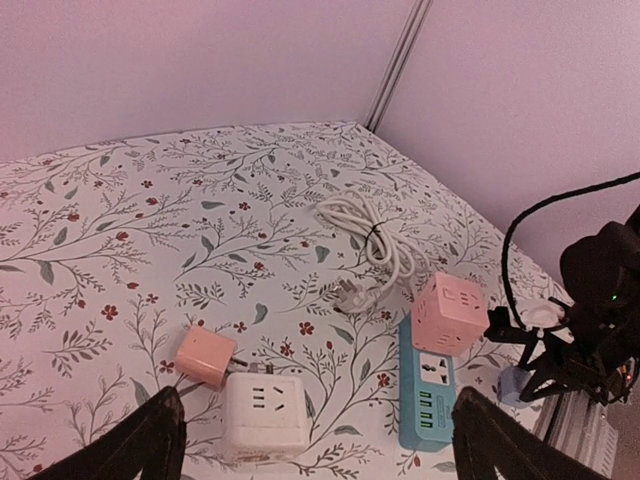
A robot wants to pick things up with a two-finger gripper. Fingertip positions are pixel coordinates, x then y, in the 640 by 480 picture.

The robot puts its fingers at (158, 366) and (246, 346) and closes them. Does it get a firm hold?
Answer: Yes

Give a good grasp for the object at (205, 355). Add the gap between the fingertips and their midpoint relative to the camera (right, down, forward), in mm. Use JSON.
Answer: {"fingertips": [[171, 347], [240, 375]], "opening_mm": 65, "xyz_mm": [-97, 109, 273]}

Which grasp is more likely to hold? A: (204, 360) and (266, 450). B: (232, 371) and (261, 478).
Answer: B

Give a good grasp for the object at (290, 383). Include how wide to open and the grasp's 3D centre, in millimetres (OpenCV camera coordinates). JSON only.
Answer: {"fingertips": [[206, 418], [309, 424]], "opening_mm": 80, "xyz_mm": [-44, 141, 228]}

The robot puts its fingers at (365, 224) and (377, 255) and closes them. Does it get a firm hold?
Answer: No

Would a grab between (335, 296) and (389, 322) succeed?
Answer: No

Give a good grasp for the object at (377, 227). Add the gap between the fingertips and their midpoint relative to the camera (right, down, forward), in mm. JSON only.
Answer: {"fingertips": [[362, 251], [406, 277]], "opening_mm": 69, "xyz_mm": [90, 38, 449]}

